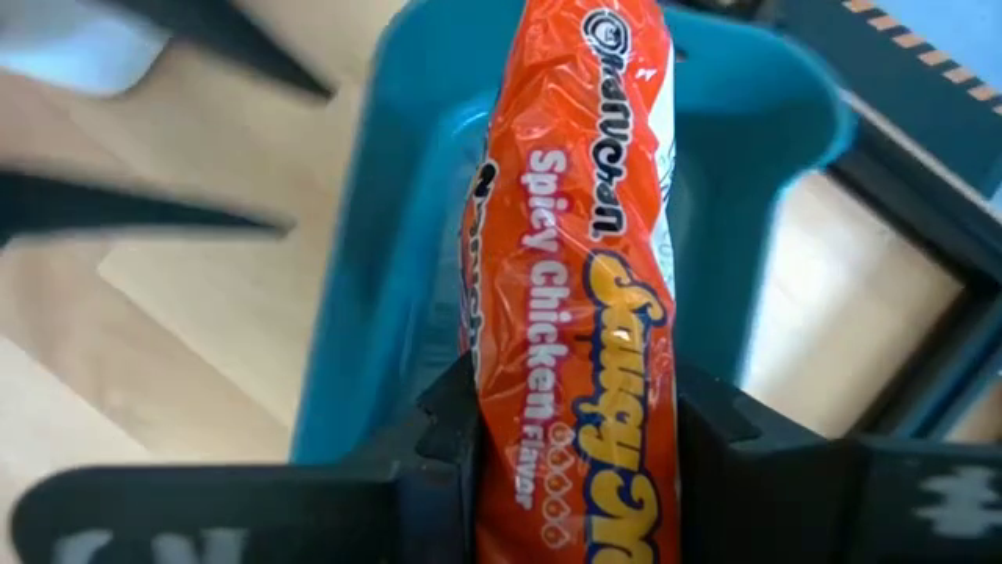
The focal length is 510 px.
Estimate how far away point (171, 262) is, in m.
0.225
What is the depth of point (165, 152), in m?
0.225
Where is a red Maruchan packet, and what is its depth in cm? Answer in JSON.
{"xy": [569, 304], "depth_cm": 7.6}
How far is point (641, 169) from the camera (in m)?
0.085
